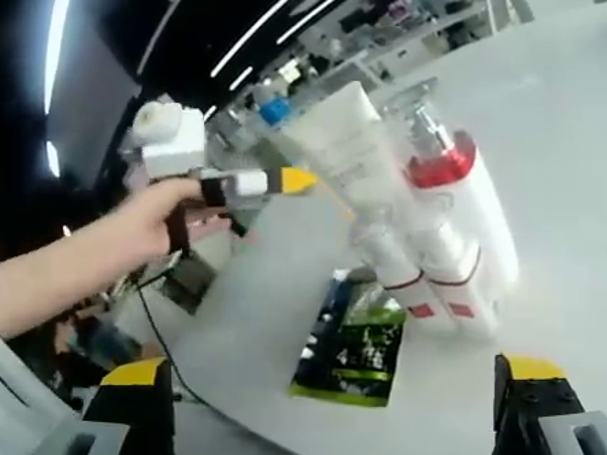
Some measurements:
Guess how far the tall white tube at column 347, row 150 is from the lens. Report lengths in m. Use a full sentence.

The depth of the tall white tube at column 347, row 150 is 0.167 metres.

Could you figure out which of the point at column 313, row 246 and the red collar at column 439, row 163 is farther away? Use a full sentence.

Depth comparison of the point at column 313, row 246 and the red collar at column 439, row 163: the farther is the point at column 313, row 246.

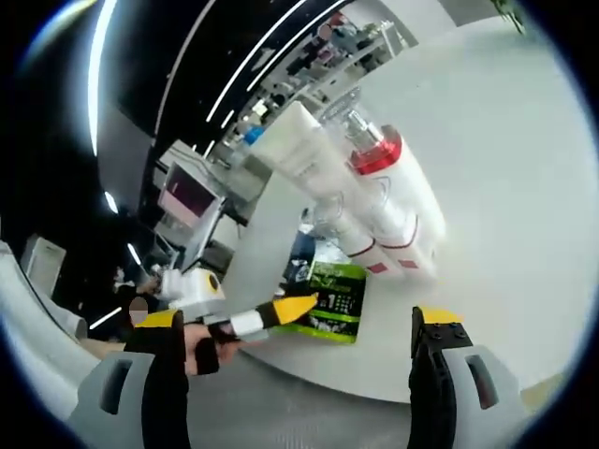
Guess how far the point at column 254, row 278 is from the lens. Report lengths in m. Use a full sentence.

The depth of the point at column 254, row 278 is 0.458 metres.

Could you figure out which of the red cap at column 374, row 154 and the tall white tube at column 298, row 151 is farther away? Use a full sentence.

Depth comparison of the red cap at column 374, row 154 and the tall white tube at column 298, row 151: the farther is the tall white tube.

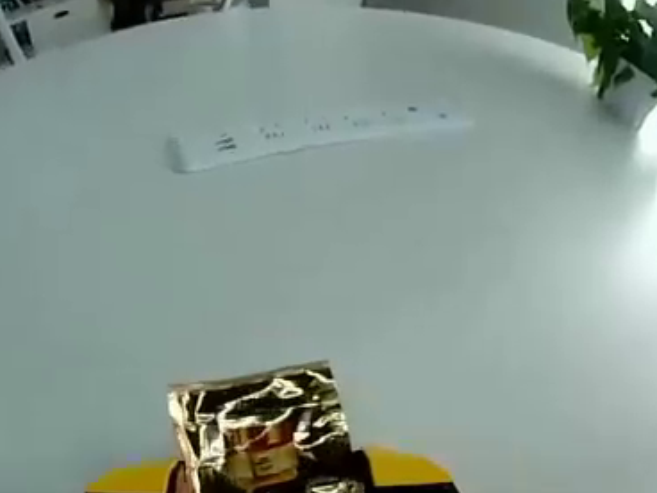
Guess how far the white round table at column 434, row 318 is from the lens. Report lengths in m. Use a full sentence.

The depth of the white round table at column 434, row 318 is 0.201 metres.

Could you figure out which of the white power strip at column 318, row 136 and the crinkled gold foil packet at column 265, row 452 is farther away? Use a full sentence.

Depth comparison of the white power strip at column 318, row 136 and the crinkled gold foil packet at column 265, row 452: the farther is the white power strip.

